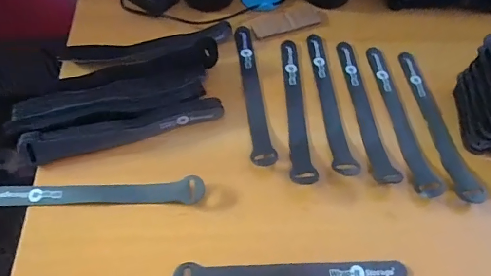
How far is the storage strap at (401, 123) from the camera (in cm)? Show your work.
Endpoints: (367, 51), (435, 196)
True span ≈ 17.5 cm
Span in the image = √((435 − 367)² + (196 − 51)²) = 160 px
Focal length ≈ 390 px
Depth = focal length × true span / span in the image = 390 × 17.5 / 160 = 42.7 cm
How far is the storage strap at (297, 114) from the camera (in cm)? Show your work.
Endpoints: (294, 43), (304, 184)
True span ≈ 15.4 cm
Span in the image = √((304 − 294)² + (184 − 43)²) = 141 px
Depth = focal length × true span / span in the image = 390 × 15.4 / 141 = 42.6 cm
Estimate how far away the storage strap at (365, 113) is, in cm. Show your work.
Endpoints: (337, 46), (390, 182)
True span ≈ 16.1 cm
Span in the image = √((390 − 337)² + (182 − 46)²) = 146 px
Depth = focal length × true span / span in the image = 390 × 16.1 / 146 = 43.0 cm
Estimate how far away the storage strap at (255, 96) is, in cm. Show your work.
Endpoints: (247, 28), (265, 166)
True span ≈ 16.1 cm
Span in the image = √((265 − 247)² + (166 − 28)²) = 139 px
Depth = focal length × true span / span in the image = 390 × 16.1 / 139 = 45.2 cm
